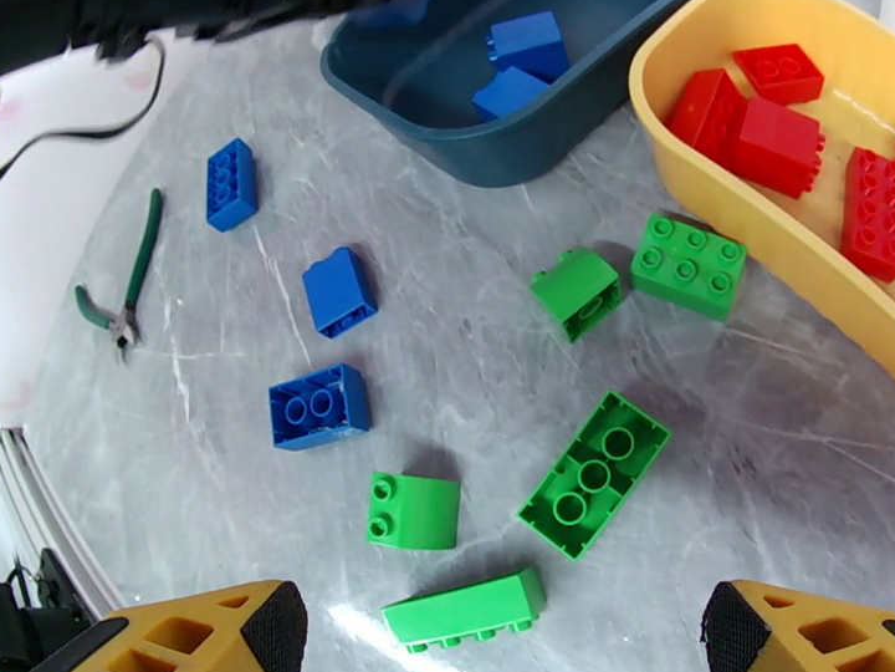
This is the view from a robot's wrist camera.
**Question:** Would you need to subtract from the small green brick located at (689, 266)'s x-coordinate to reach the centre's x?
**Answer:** yes

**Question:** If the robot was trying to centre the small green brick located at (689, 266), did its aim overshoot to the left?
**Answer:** yes

